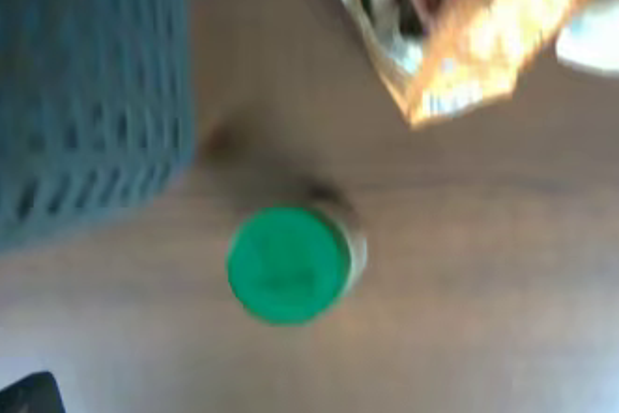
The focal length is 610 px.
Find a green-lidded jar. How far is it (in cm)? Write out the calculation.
Pixel: (300, 249)
Opposite edges: (266, 210), (326, 309)
Size in the image = √((326 − 266)² + (309 − 210)²) = 116 px
Real size ≈ 6.3 cm
Distance from the camera = focal length × real size ÷ size in the image = 610 × 6.3 ÷ 116 = 33.1 cm
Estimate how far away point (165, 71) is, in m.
0.357
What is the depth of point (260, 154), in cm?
41.5
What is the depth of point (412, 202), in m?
0.402
